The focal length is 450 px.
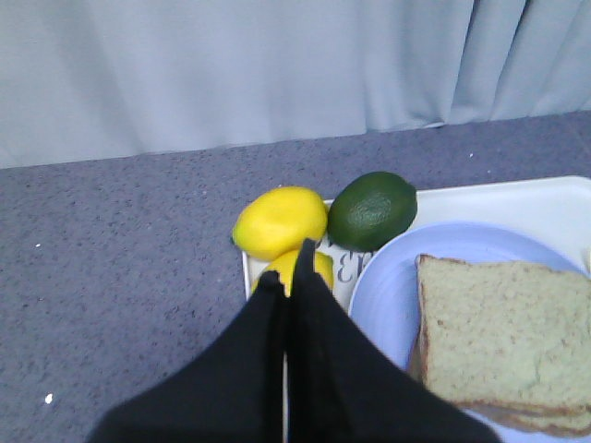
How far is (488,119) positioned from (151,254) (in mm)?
399

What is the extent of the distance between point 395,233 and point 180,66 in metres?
0.24

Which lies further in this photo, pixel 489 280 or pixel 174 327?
pixel 174 327

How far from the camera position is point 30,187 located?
0.46 meters

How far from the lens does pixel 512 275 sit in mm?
350

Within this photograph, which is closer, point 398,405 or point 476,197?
point 398,405

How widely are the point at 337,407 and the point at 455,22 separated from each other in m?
0.39

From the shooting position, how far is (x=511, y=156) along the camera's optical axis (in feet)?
1.66

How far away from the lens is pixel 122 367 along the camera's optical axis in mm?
363

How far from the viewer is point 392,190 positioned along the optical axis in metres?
0.39

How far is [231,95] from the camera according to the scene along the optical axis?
0.44 metres

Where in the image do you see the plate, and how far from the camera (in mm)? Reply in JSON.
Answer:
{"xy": [388, 295], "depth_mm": 404}

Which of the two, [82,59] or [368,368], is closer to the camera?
[368,368]

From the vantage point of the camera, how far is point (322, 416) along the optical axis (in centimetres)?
6.9

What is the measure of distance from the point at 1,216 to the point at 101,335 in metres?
0.17

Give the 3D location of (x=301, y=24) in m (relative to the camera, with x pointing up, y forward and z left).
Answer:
(0.150, 0.386, -0.004)

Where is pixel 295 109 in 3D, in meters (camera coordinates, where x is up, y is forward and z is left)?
(0.095, 0.469, 0.001)

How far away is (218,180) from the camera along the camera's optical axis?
1.549 feet
